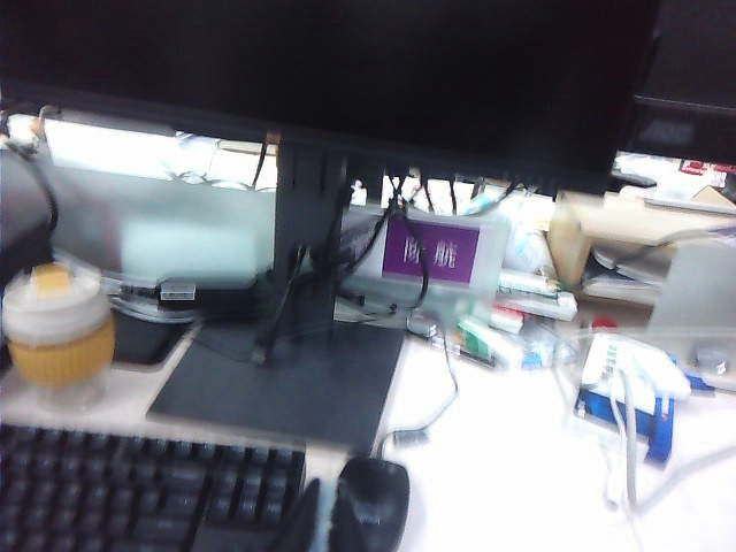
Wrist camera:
Give me the depth of point (538, 70).
(A) 38 centimeters (B) 69 centimeters
Answer: (A)
How far does the camera sit from the keyboard at (127, 490)?
(A) 40 centimeters (B) 8 centimeters (C) 18 centimeters
Answer: (A)
Calculate the distance from the black mouse at (372, 507) to the yellow cup at (56, 332).
(A) 31 centimeters (B) 155 centimeters (C) 91 centimeters (D) 53 centimeters
Answer: (A)
How far into the scene is the yellow cup at (56, 332), counting from the camera?
(A) 46 centimeters (B) 86 centimeters (C) 24 centimeters (D) 162 centimeters
Answer: (A)
what is distance of the black mouse at (372, 507) to the camera
(A) 23 centimeters (B) 41 centimeters
Answer: (B)
How far into the scene is point (711, 505), counting from the camera?
(A) 96 centimeters (B) 48 centimeters (C) 24 centimeters
Answer: (B)
If I'm looking through this camera, how far away is point (54, 244)?
(A) 132 centimeters (B) 69 centimeters (C) 475 centimeters (D) 250 centimeters
Answer: (B)
Say the depth of point (181, 230).
(A) 15 centimeters (B) 67 centimeters (C) 41 centimeters (D) 25 centimeters
Answer: (B)
